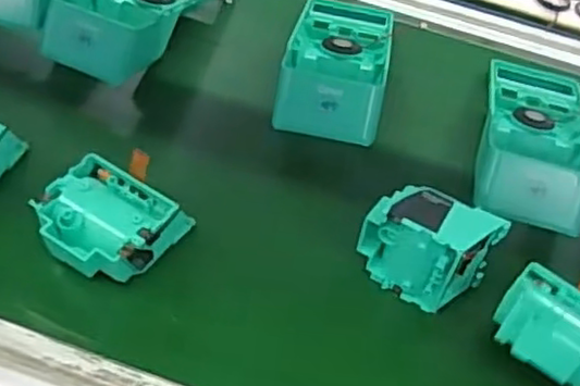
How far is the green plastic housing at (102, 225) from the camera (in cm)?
46.7
